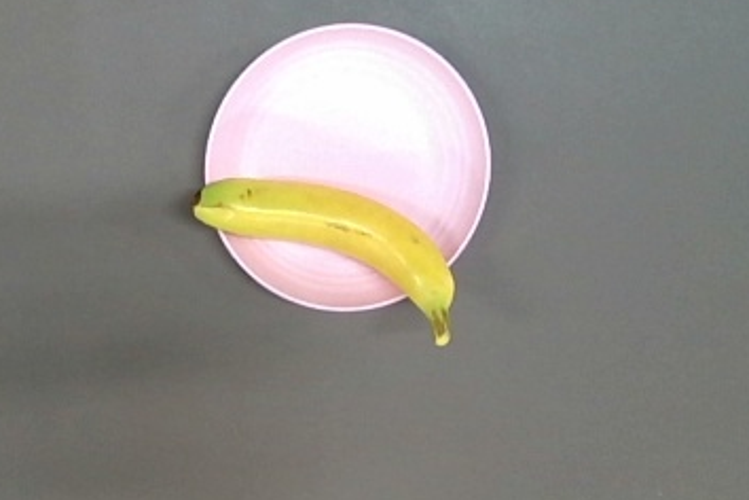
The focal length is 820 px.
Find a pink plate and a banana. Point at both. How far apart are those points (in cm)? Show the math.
Pink plate: at (352, 106), depth ≈ 57.2 cm
Banana: at (263, 208), depth ≈ 54.6 cm
Difference in the image plane ≈ 9.7 cm
Depth difference = 57.2 − 54.6 = 2.6 cm
Straight-line distance = √(difference in the image plane² + depth difference²) = √(9.7² + 2.6²) = 10.0 cm
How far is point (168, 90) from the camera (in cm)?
57.7
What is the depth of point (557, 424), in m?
0.641
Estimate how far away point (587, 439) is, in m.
0.644
